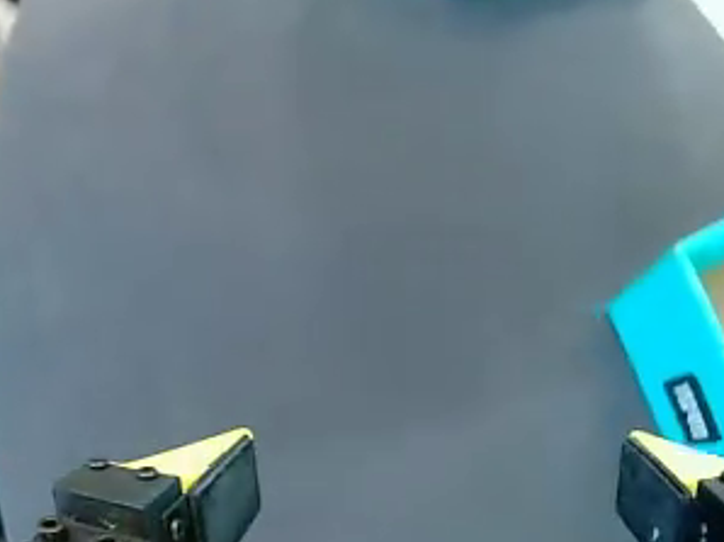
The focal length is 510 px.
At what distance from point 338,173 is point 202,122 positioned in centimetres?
17.0

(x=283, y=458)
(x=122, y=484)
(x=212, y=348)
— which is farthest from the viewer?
(x=212, y=348)

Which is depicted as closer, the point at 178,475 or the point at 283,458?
the point at 178,475

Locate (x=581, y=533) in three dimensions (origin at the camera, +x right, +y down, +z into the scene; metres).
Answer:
(0.168, 0.213, 0.343)

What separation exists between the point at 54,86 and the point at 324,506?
61.8cm

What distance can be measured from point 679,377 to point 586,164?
0.227 m

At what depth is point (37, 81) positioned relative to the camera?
1.933 feet

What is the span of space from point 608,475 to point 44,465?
20.66 inches

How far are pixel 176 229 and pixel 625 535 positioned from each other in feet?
1.597

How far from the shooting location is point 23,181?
53.2 cm

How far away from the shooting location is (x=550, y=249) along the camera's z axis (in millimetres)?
422

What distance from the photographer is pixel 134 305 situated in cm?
45.7

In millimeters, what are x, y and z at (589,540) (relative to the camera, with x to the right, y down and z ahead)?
(174, 220, 340)

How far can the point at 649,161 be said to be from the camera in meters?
0.437

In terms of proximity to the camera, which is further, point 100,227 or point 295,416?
point 100,227

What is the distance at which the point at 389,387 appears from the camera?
40.4 cm

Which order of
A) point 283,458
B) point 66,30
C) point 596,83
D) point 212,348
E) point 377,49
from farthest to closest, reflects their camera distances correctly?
point 66,30
point 377,49
point 596,83
point 212,348
point 283,458

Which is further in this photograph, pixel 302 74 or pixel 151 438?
pixel 302 74

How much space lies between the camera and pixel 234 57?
541 millimetres

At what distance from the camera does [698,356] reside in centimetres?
27.4

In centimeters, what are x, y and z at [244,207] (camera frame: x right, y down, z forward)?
(-11.2, -5.9, 47.4)

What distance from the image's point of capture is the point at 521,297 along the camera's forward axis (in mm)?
413

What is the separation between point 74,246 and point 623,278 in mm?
546
